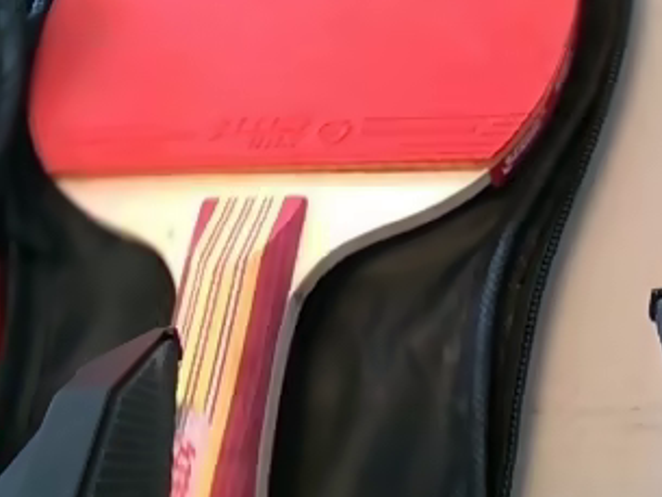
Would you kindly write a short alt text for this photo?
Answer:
A table tennis paddle with a striped handle rests on a black zippered case, with part of a dark gripper at the lower left.
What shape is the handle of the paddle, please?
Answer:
The handle is long and straight-sided, flaring smoothly into the blade at the top.
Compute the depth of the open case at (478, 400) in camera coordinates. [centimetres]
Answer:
17.7
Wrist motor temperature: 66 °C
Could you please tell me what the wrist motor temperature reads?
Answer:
It reads 66 °C.
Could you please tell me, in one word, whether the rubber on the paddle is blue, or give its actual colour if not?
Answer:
Red
